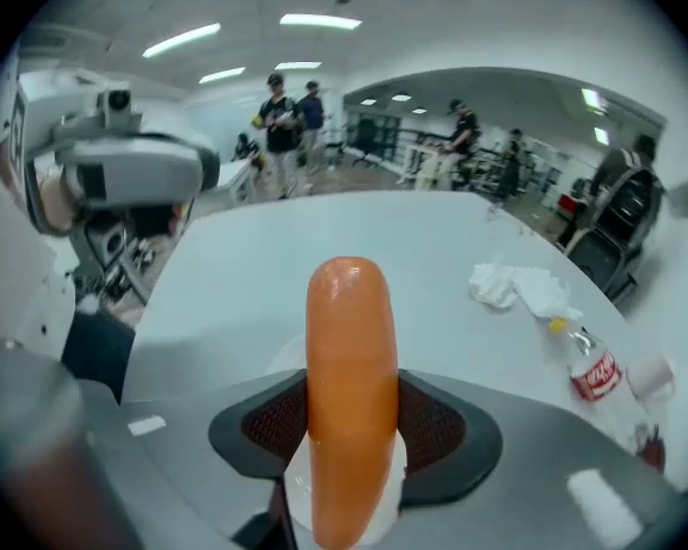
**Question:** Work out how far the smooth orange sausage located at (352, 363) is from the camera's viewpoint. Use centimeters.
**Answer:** 7.7 cm

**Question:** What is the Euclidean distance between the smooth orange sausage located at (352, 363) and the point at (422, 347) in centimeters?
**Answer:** 12.2 cm

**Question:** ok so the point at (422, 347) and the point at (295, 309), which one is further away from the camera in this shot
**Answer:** The point at (295, 309)

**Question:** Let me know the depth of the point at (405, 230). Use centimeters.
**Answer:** 33.8 cm

